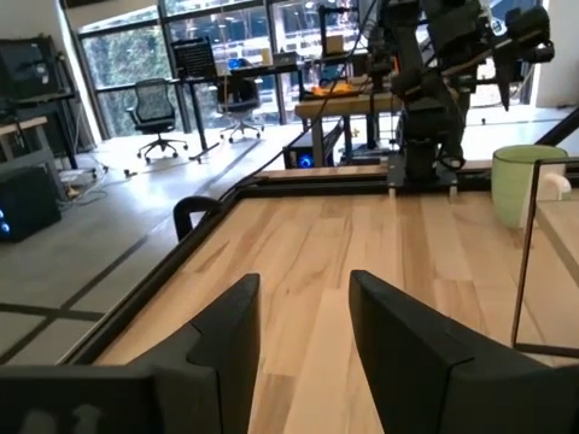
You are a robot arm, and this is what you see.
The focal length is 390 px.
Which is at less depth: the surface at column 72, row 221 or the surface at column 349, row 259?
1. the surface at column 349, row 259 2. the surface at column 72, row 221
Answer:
1.
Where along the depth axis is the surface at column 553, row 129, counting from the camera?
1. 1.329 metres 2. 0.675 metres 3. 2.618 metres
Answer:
2.
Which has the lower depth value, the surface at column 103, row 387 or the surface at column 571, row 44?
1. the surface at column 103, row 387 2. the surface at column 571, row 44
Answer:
1.
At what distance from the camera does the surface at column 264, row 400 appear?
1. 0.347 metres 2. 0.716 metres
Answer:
1.
